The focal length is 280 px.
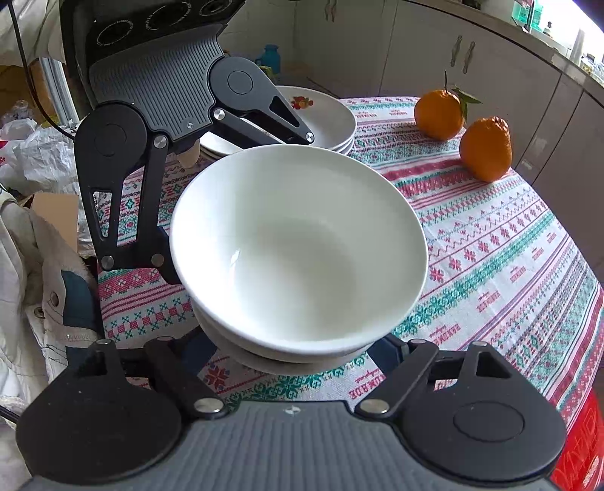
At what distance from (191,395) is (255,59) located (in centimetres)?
200.4

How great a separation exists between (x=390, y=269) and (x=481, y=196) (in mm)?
291

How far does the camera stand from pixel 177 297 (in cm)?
20.5

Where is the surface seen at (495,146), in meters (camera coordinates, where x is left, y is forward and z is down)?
(-0.265, 0.274, -0.147)

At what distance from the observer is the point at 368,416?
2.10 inches

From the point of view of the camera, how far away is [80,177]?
10.7cm

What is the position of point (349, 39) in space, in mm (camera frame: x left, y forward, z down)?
(-303, 1127, -1163)

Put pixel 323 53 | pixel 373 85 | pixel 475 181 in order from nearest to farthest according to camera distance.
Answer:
pixel 475 181
pixel 373 85
pixel 323 53

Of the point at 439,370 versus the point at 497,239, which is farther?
the point at 497,239

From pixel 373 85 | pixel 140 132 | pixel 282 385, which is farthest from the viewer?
pixel 373 85

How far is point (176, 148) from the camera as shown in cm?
13.9

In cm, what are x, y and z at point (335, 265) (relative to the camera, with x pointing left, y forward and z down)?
(-2.2, 14.5, 0.3)

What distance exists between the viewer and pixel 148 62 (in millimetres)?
112

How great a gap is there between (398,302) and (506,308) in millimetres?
205

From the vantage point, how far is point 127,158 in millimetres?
120

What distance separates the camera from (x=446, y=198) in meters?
0.294

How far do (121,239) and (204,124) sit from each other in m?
0.156

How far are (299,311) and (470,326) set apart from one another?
170 millimetres

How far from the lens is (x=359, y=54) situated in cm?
114.7

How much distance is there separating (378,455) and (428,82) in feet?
4.191

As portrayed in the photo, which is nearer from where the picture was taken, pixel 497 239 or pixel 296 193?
pixel 296 193

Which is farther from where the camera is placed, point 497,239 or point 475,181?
point 475,181

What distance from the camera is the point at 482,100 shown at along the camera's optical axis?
2.388ft
